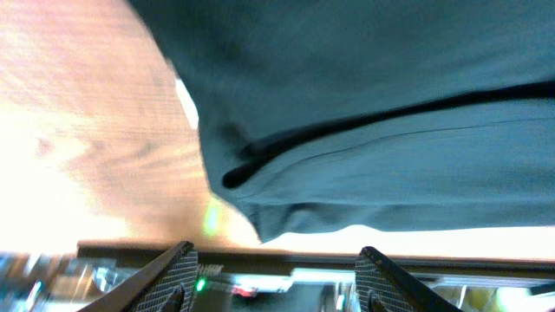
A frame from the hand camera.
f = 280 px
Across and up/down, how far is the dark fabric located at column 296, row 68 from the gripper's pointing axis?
Go 0.8 cm to the right and 5.5 cm up.
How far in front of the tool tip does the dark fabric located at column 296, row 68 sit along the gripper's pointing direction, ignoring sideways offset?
4.3 cm along the approach axis.
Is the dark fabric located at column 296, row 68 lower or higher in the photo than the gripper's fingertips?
In the photo, the dark fabric located at column 296, row 68 appears higher than the gripper's fingertips.
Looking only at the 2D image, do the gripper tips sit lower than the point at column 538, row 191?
Yes.
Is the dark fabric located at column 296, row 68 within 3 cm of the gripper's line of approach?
no
